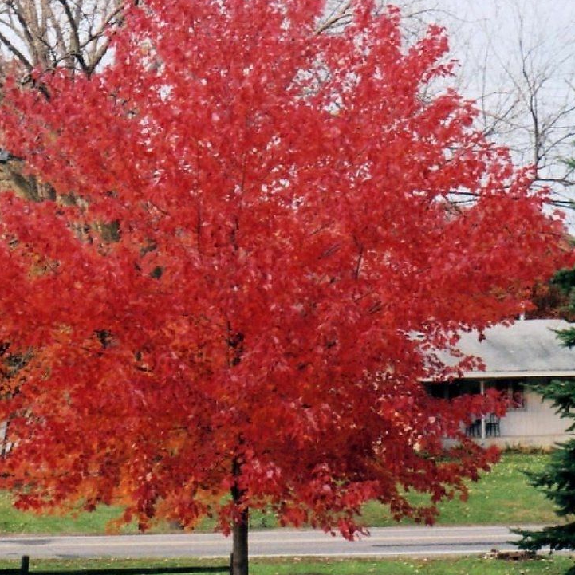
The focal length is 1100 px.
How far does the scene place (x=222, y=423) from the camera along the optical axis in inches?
445

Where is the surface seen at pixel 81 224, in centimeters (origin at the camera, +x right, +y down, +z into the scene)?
(-298, -91, 1577)

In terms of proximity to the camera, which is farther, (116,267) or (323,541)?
(323,541)

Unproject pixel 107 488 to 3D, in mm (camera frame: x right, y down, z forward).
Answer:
(-1935, 2158, 11707)

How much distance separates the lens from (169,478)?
38.2ft

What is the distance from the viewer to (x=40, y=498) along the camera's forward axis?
41.0 feet

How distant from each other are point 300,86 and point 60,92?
2.80m

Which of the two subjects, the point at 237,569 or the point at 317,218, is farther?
the point at 237,569

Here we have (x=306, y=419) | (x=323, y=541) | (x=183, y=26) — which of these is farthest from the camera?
(x=323, y=541)

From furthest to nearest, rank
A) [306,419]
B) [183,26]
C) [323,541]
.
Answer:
[323,541] → [183,26] → [306,419]

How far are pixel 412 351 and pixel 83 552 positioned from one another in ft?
49.9

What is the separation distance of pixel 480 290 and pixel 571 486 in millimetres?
6844

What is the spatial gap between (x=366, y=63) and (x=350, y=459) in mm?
4430

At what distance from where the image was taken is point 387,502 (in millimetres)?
12328

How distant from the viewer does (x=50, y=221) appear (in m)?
11.5

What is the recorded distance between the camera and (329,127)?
1181cm

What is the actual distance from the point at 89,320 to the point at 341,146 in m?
3.25

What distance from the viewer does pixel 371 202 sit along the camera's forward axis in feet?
37.2

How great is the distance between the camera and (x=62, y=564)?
22541 mm

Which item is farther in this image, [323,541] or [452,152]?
[323,541]

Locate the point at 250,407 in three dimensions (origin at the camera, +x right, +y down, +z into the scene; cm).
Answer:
(-38, 124, 1123)

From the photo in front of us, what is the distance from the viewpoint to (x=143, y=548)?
25.2 meters

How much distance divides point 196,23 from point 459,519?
20.9 m
